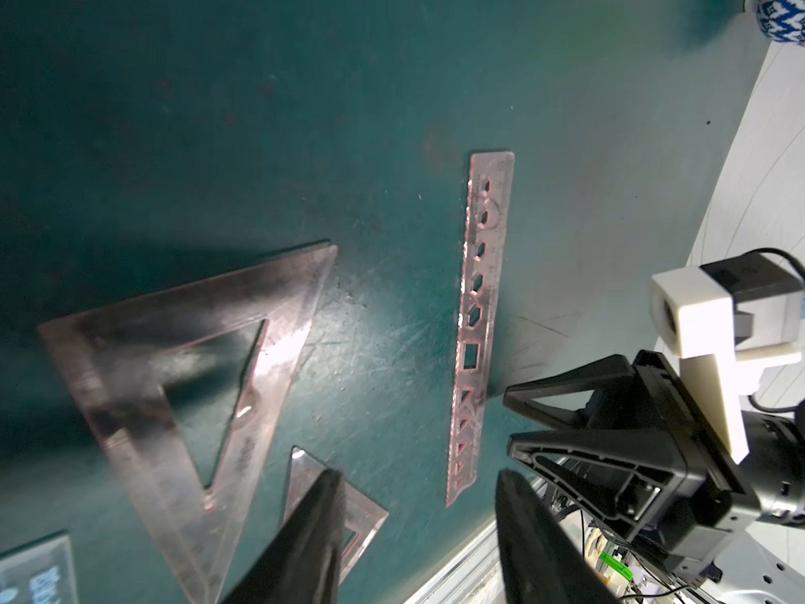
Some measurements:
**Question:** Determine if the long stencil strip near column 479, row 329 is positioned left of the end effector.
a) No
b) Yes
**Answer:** a

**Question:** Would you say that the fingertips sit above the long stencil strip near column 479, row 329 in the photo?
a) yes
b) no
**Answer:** b

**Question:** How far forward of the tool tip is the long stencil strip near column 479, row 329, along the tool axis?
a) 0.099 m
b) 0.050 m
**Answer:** a

